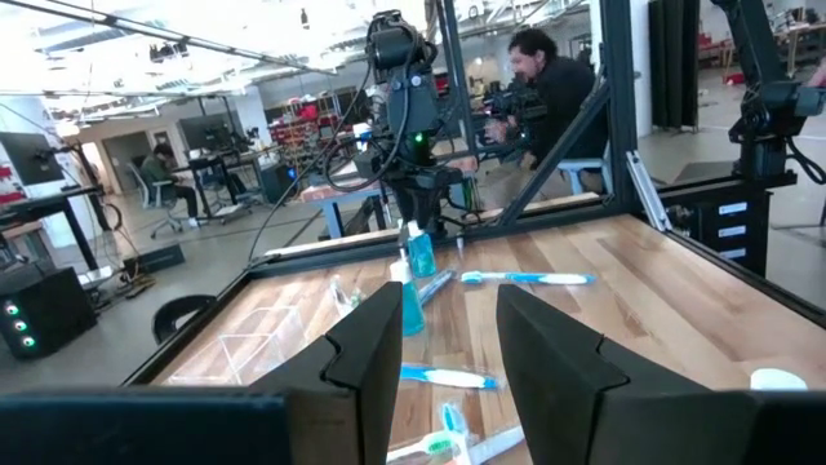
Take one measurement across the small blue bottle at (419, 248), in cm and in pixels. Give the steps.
Actual size ≈ 8.9 cm
Endpoints: (415, 222), (425, 276)
Apparent size = √((425 − 415)² + (276 − 222)²) = 55 px
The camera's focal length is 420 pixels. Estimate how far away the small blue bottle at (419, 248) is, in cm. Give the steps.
Distance = focal length × actual size ÷ apparent size = 420 × 8.9 ÷ 55 = 68.0 cm
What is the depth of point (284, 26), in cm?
472.6
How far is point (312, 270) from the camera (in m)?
0.807
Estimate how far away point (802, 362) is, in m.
0.342
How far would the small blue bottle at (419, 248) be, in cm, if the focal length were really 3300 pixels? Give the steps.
Distance = focal length × actual size ÷ apparent size = 3300 × 8.9 ÷ 55 = 534.0 cm
